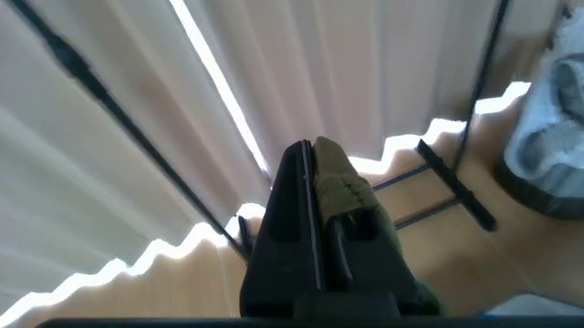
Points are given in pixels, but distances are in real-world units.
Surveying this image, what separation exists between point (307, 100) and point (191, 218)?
0.61 metres

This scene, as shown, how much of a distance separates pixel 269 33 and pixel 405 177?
696 millimetres

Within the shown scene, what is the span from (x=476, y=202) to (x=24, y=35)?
119.0 centimetres

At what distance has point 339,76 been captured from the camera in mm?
825

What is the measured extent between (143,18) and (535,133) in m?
0.81

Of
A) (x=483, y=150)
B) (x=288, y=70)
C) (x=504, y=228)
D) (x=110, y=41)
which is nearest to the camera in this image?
(x=110, y=41)

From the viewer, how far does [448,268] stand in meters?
0.85

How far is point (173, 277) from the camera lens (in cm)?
107.3

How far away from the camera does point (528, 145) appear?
61.3 cm

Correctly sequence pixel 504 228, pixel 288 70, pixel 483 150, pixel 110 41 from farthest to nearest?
pixel 483 150 > pixel 504 228 > pixel 288 70 > pixel 110 41

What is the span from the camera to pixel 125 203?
2.847 feet

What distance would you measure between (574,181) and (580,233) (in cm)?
24.2

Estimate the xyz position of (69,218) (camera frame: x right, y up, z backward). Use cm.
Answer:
(-63.9, -16.5, -86.6)

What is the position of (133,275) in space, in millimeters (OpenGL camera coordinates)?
(-584, -430, -1118)

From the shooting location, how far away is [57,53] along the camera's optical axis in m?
0.38

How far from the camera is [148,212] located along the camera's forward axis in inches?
37.17

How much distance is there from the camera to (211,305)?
3.218 ft

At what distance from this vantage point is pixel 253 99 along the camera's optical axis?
0.76 metres

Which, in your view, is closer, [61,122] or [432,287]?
[61,122]

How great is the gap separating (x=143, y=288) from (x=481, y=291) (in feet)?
3.59

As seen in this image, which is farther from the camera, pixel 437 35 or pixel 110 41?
pixel 437 35

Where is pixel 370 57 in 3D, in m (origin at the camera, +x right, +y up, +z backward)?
(0.212, 0.272, -0.776)

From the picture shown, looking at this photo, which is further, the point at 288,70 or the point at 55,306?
the point at 55,306
